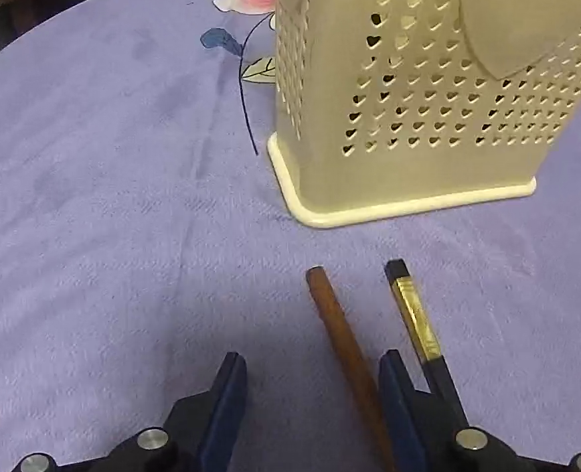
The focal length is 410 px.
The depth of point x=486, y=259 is 0.159 metres.
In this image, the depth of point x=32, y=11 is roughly 0.567 metres.
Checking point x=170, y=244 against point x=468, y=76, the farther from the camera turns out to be point x=170, y=244.
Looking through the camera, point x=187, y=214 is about 0.163 metres away.
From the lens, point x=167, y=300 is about 0.139 metres away.
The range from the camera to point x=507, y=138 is 0.149 metres.
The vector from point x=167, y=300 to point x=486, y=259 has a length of 0.128 metres.
